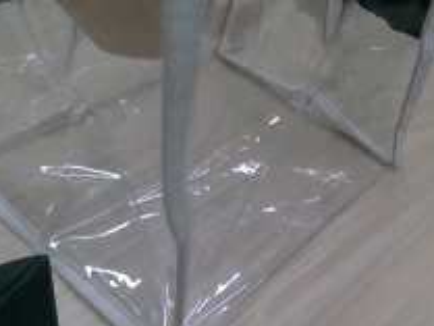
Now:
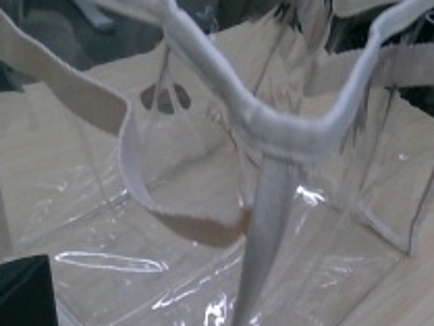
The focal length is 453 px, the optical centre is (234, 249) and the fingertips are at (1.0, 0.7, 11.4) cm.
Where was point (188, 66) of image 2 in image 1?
out of view
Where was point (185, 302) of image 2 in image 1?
[150, 209]
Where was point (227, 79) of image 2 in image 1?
out of view
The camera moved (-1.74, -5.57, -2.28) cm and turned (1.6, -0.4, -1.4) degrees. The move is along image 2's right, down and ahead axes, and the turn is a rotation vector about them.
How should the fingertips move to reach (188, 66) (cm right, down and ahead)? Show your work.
In image 1: out of view, so can't triangulate
Estimated depth ≈ 14.3 cm
Right of the camera = (x - centre x) * depth / focal length = (188 - 234) * 14.3 / 453 = -1.5 cm
Down from the camera = (y - centre y) * depth / focal length = (66 - 249) * 14.3 / 453 = -5.8 cm
Offset = (right, down, depth) - fingertips = (-1.5, -5.8, 14.3) - (1.0, 0.7, 11.4) = (-2.5, -6.5, 2.9) cm
Between the fingers? no
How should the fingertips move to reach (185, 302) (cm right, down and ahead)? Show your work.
In image 1: (150, 209)
Lens distortion: small
With the camera's turn undone = (150, 209) rotated by (-1.6, 0.4, 1.4) degrees = (154, 220)
Parallax in y = 220 - 302 = -82 px
Pixels from centre = 220 - 249 = -29 px
Depth = (focal length * move down - pixels from centre * move ahead) / parallax = (453 * (-5.57) - (-29) * (-2.28)) / (-82) = (-2523.21 - 66.12) / (-82) = -2589.33 / (-82) = 31.6 cm
Right of the camera = (x - centre x) * depth / focal length = (185 - 234) * 31.6 / 453 = -3.4 cm
Down from the camera = (y - centre y) * depth / focal length = (302 - 249) * 31.6 / 453 = 3.7 cm
Offset = (right, down, depth) - fingertips = (-3.4, 3.7, 31.6) - (1.0, 0.7, 11.4) = (-4.4, 3.0, 20.2) cm
Between the fingers? no
